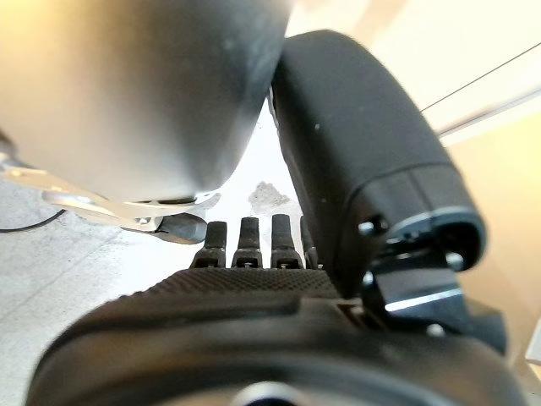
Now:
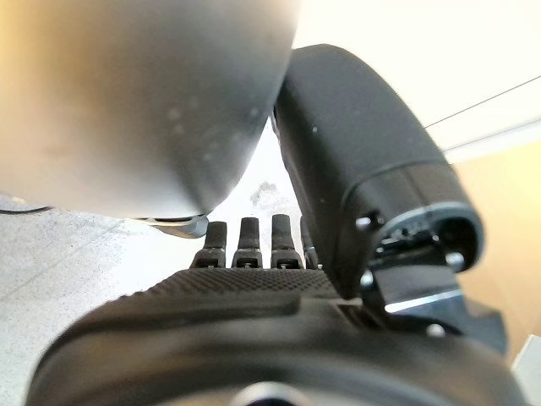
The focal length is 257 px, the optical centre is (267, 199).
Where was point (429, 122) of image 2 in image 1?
[424, 106]
